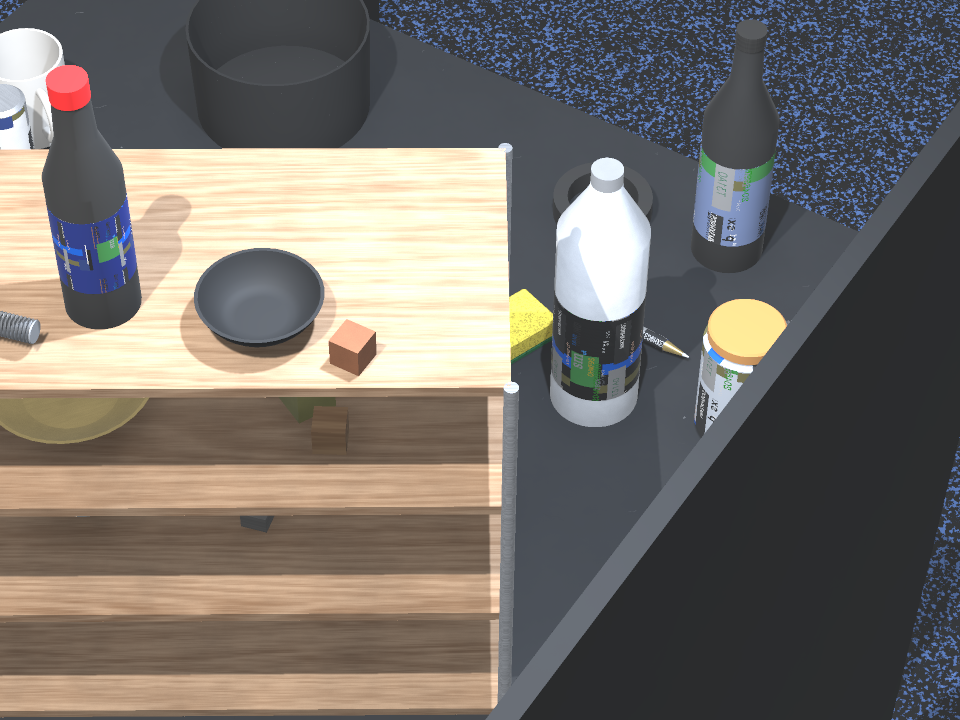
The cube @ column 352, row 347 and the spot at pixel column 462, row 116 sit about 3.0 ft from each other.
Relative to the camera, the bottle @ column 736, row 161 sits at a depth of 7.9 ft.
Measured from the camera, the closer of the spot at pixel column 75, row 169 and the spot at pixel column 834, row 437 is the spot at pixel column 75, row 169.
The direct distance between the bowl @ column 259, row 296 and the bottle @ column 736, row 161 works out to 2.3 ft.
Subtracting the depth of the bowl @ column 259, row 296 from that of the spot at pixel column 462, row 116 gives 2.6 ft.
